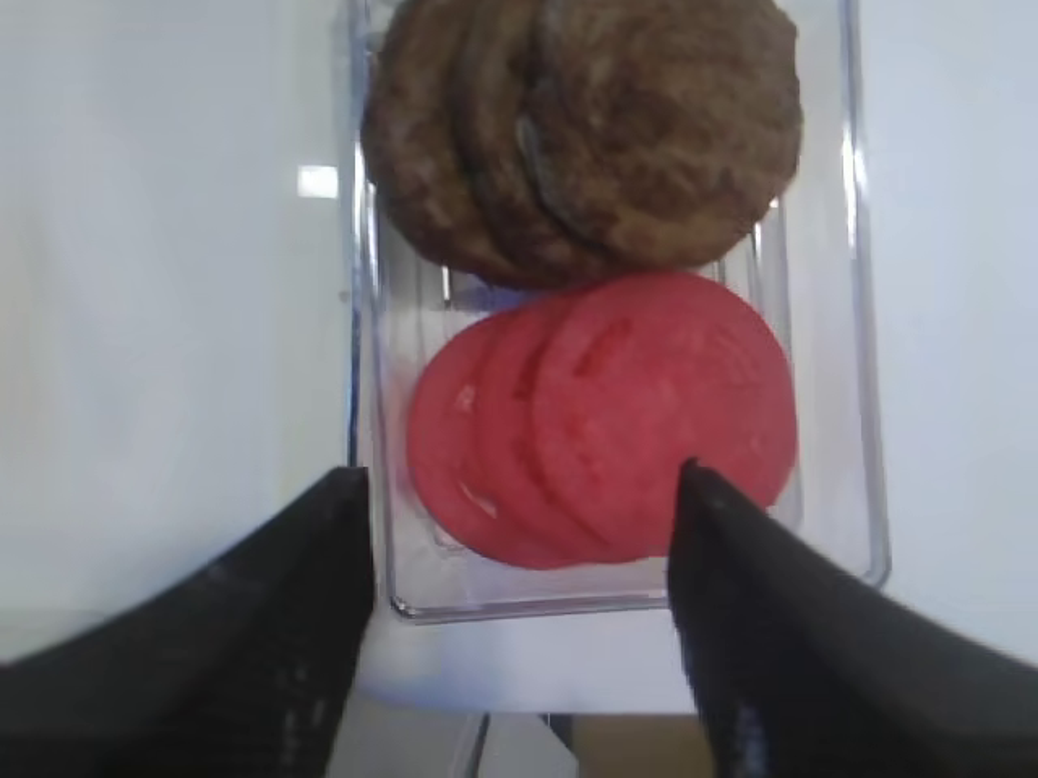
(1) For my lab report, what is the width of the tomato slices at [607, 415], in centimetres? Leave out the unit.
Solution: 8.2
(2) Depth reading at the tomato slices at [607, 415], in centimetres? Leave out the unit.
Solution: 23.2
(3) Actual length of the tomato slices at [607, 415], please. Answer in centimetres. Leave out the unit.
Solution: 11.8
